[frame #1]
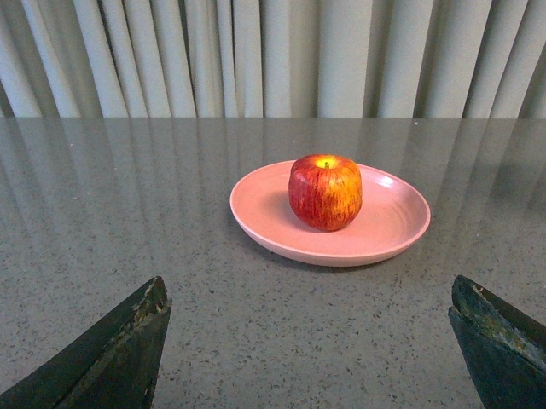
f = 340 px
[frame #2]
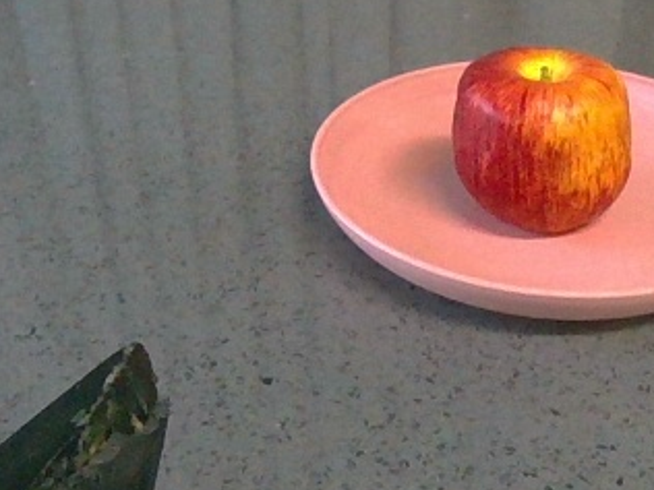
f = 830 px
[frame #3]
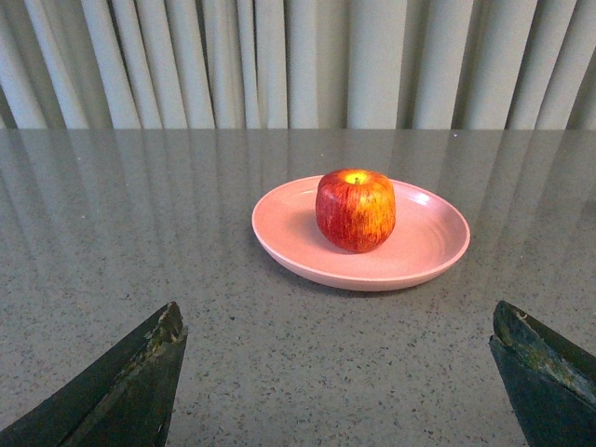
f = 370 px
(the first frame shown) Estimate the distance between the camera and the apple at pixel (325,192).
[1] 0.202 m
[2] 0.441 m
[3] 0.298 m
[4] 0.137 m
[3]
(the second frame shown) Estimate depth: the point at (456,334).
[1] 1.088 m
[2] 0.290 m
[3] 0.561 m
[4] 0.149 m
[2]
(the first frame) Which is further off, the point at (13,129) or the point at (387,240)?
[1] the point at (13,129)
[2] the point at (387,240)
[1]
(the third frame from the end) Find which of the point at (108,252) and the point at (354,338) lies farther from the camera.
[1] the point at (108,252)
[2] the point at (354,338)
[1]
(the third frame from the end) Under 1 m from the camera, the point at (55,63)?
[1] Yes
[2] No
[1]
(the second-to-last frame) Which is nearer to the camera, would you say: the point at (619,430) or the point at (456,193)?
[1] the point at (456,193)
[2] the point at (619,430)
[2]
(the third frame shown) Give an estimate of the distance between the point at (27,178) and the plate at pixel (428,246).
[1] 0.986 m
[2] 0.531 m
[2]
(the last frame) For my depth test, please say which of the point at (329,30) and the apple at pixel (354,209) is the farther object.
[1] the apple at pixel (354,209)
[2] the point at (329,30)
[2]
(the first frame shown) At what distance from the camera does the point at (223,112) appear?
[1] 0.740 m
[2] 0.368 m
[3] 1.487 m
[1]
